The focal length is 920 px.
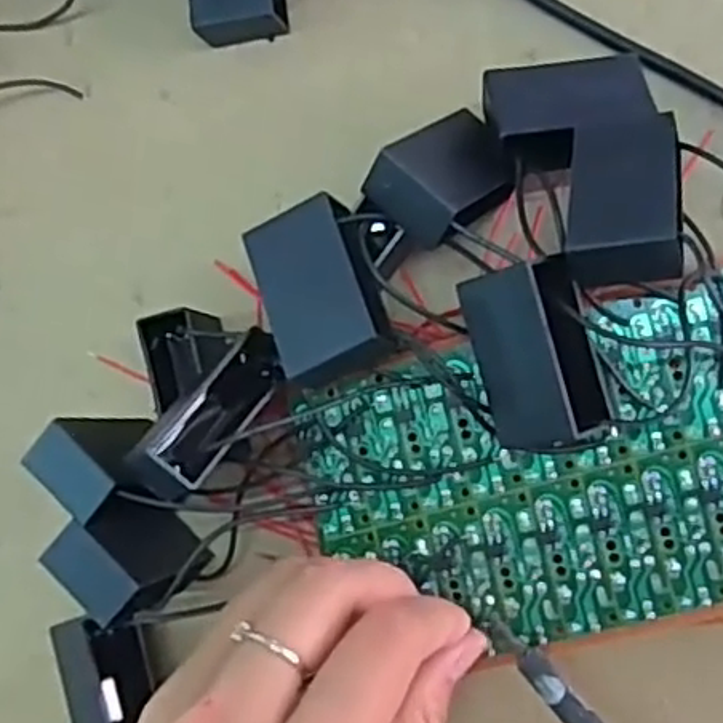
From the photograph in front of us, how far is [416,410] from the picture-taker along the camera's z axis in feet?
0.904

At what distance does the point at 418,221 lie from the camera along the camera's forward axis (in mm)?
261

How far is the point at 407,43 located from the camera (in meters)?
0.306

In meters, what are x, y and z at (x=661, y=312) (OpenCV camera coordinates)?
(0.087, -0.014, 0.256)

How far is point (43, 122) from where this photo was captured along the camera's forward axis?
33.7 cm

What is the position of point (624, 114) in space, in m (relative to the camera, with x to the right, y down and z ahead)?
(0.076, -0.071, 0.254)

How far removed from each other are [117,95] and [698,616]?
0.257 metres

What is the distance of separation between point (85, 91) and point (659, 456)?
23.3 cm

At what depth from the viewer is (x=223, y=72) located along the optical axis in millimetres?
323

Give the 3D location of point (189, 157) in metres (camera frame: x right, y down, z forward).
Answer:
(-0.058, -0.071, 0.325)

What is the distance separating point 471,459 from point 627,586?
5.7cm

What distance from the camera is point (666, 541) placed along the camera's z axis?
25.4cm

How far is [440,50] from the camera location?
30.3 cm

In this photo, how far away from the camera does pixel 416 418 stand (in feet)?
0.904

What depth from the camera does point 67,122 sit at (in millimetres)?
335
